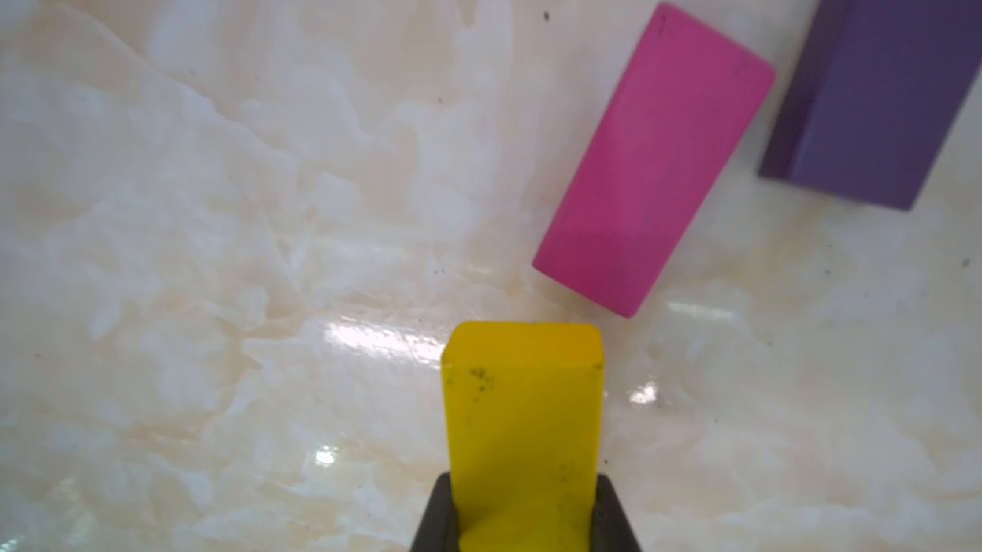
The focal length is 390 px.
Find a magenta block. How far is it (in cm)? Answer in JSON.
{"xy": [651, 161], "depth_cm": 8.8}
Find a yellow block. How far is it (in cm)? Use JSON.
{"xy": [522, 406], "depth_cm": 6.8}
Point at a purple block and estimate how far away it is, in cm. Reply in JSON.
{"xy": [889, 76], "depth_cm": 8.0}
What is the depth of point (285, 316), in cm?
12.4
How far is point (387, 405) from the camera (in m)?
0.129
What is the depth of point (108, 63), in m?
0.108
